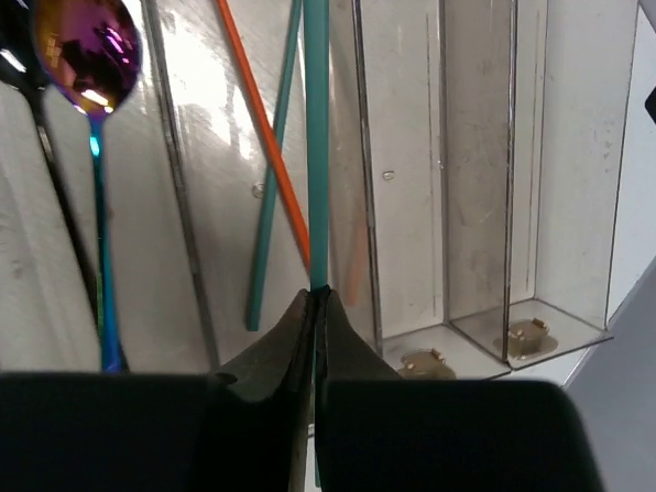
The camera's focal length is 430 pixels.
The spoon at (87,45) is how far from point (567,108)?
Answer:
roughly 26.7 centimeters
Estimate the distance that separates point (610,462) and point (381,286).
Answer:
roughly 27.4 centimeters
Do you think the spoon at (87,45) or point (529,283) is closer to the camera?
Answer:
the spoon at (87,45)
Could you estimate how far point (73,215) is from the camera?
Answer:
roughly 21.0 centimeters
